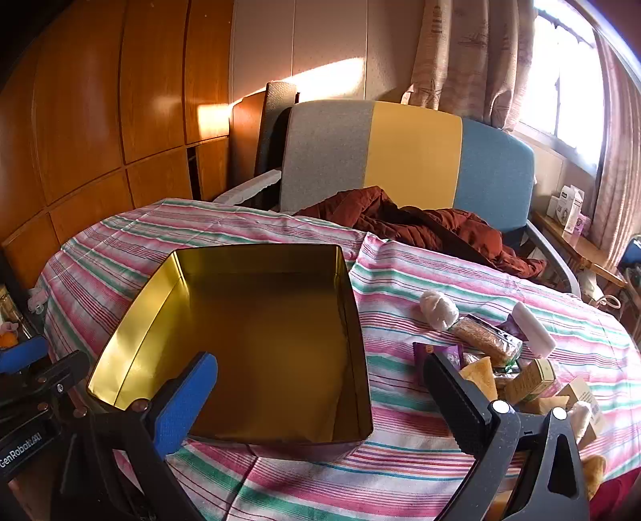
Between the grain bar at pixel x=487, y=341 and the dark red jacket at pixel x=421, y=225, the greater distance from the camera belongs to the dark red jacket.
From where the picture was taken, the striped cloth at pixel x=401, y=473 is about 0.157m away.
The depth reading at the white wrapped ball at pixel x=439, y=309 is 0.297m.
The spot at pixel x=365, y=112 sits 0.836m from the camera.
